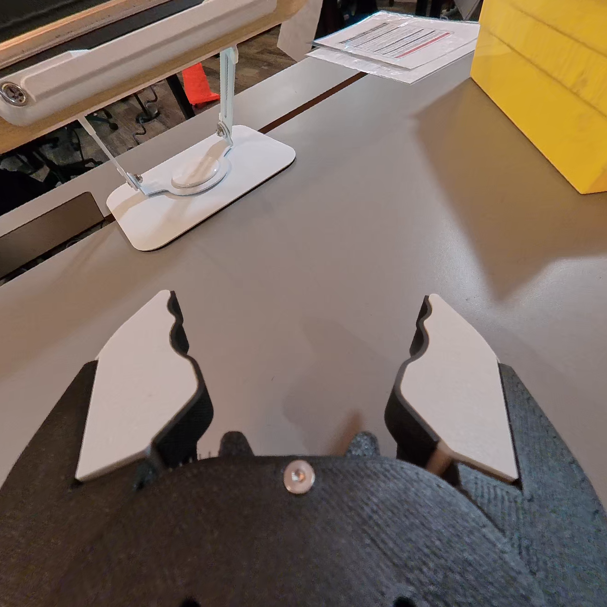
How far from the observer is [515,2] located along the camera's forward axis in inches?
9.42

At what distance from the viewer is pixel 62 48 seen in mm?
157

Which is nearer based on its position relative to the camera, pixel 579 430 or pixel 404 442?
pixel 404 442

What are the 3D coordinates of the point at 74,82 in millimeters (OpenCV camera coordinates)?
(-141, -137, 157)

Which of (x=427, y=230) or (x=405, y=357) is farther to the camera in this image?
(x=427, y=230)

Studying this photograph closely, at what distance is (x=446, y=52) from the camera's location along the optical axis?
404mm

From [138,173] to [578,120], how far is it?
0.492m

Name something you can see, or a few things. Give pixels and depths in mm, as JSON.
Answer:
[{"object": "white tablet stand", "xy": [200, 187], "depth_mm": 310}, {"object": "bare grey table", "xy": [328, 229], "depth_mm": 246}, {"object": "plastic-sleeved paper sheet", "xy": [394, 42], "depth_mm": 463}]

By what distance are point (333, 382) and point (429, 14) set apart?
364.2cm

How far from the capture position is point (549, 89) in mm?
220

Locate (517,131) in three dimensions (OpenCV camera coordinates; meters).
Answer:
(0.229, -0.184, 0.273)

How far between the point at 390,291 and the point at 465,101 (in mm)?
308

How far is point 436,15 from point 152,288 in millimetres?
3557

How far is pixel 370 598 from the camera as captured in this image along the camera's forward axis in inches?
1.45

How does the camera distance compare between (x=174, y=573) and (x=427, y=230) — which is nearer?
(x=174, y=573)

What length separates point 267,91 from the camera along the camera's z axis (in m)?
0.452

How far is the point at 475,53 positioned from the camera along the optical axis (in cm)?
32.0

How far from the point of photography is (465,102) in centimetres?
32.1
